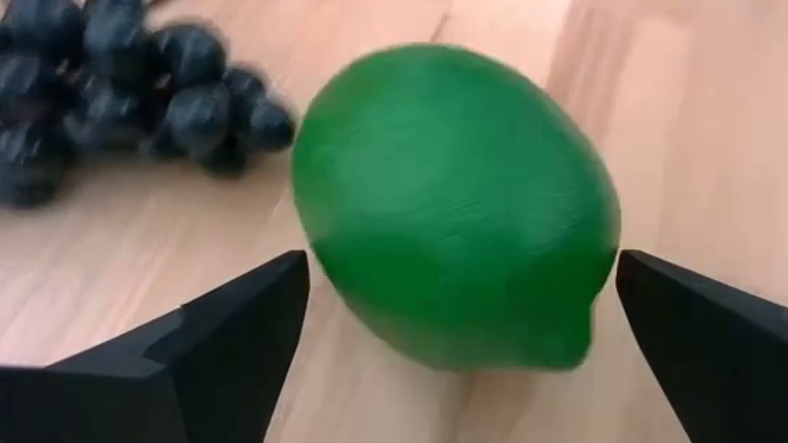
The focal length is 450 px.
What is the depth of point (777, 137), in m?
0.151
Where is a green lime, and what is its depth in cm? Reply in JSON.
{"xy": [455, 204], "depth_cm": 8.0}
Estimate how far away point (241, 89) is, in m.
0.136
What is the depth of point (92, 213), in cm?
14.8
